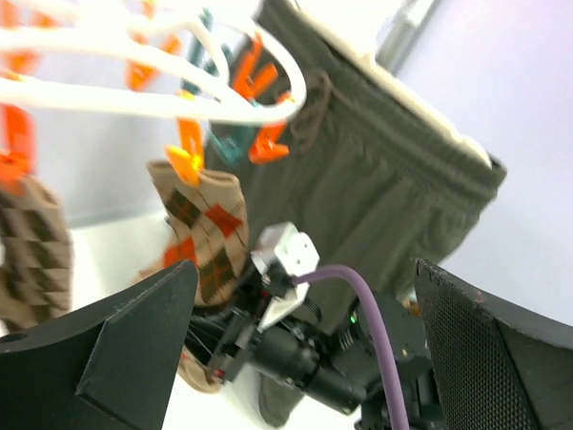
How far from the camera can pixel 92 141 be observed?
2.016 ft

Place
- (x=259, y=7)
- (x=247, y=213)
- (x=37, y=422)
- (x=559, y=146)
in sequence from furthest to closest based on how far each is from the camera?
(x=559, y=146) > (x=247, y=213) > (x=259, y=7) > (x=37, y=422)

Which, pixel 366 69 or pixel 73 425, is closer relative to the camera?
pixel 73 425

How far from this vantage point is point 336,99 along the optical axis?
381 mm

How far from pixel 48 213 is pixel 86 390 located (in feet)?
0.61

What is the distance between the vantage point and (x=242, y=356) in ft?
1.00

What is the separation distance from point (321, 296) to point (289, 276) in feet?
0.61

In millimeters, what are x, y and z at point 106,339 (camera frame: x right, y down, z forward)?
(-41, 28, 85)

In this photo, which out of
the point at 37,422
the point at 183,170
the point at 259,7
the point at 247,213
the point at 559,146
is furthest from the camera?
the point at 559,146

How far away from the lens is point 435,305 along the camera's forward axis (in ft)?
0.40

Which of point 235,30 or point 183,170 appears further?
point 235,30

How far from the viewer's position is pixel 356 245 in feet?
1.28

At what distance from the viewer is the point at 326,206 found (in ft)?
1.37

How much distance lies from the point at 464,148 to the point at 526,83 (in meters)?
0.51

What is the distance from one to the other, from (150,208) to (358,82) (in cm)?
55.4

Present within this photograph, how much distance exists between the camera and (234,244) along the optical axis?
31.4cm

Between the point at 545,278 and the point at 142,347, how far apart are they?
2.626 ft

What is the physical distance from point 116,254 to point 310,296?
396 mm

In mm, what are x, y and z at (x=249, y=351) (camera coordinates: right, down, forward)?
(-30, 110, 300)

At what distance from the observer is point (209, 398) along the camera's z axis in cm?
56.1

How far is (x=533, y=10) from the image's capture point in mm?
645

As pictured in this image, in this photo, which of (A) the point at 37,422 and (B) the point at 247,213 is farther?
(B) the point at 247,213

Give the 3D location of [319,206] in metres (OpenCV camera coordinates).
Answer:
(0.038, -0.010, 0.427)
